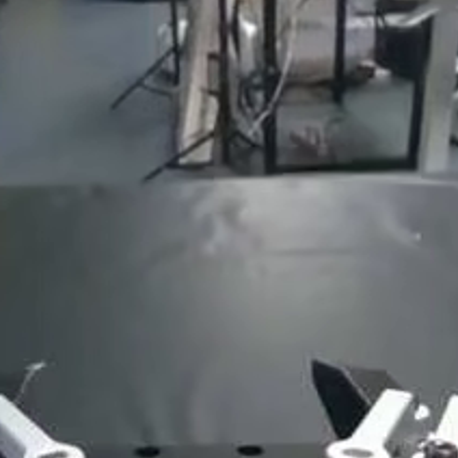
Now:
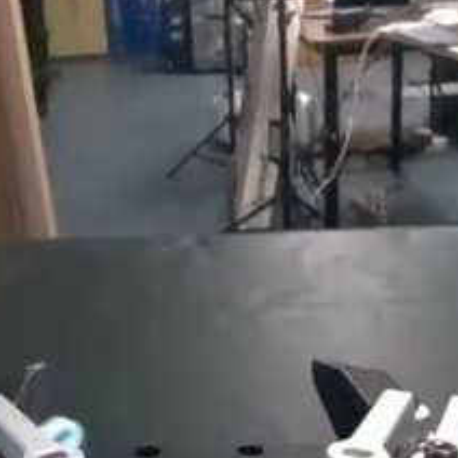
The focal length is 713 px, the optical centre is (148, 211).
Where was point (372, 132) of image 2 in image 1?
[317, 64]
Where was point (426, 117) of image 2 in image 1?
[370, 49]
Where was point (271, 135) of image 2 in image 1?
[209, 68]
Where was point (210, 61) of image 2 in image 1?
out of view
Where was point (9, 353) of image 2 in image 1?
out of view
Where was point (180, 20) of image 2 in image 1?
out of view
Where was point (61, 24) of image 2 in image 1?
out of view
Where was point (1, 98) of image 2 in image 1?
out of view
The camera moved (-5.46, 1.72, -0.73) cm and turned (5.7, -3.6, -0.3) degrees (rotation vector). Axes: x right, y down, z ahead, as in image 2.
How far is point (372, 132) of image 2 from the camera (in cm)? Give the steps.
Match in image 1: (317, 64)
Lens distortion: small
With the camera's turn undone = (317, 64) rotated by (-5.7, 3.6, 0.3) degrees = (363, 136)
Parallax in x = 363 - 372 = -9 px, too small to triangulate
Depth ~ 366.7 cm
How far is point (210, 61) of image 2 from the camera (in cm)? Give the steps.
Match in image 1: out of view, so can't triangulate
Depth ~ 603.3 cm
